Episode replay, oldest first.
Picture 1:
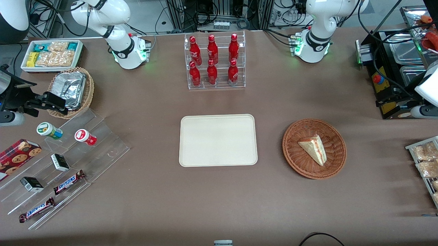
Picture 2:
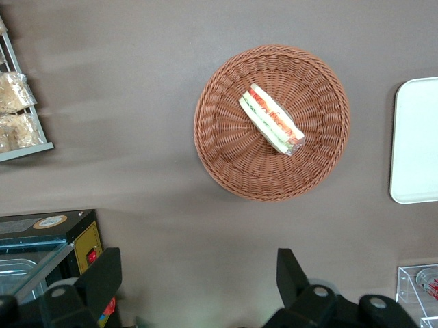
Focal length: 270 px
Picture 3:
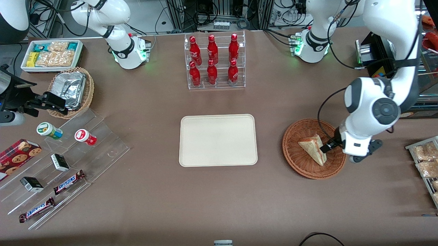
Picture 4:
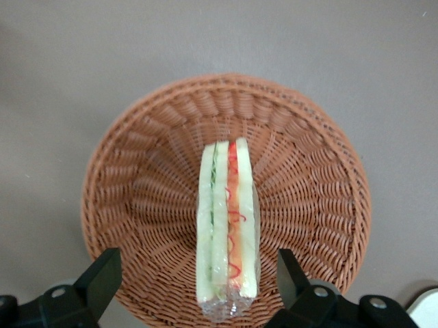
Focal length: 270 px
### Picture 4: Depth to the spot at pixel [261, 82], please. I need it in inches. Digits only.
9.5

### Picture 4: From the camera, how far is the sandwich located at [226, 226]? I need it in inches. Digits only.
8.7

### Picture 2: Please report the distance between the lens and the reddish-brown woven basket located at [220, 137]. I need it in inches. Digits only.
21.6

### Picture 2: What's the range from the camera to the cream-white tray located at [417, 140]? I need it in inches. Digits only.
22.0

